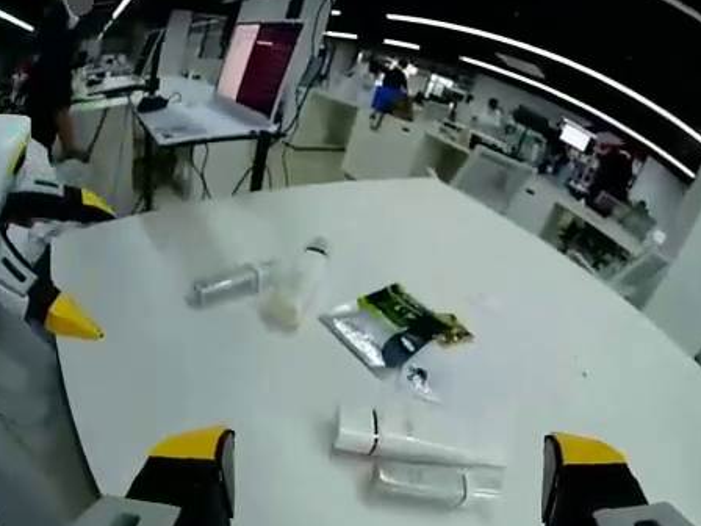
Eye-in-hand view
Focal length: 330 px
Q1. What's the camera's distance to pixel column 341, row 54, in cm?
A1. About 475.0 cm.

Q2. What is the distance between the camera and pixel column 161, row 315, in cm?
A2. About 34.5 cm.

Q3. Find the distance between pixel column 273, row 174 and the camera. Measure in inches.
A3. About 107.5 in.

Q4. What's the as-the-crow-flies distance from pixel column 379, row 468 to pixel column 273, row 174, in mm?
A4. About 2755 mm.

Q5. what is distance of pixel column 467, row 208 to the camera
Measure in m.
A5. About 0.986 m.

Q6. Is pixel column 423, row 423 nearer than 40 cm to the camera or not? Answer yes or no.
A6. Yes.

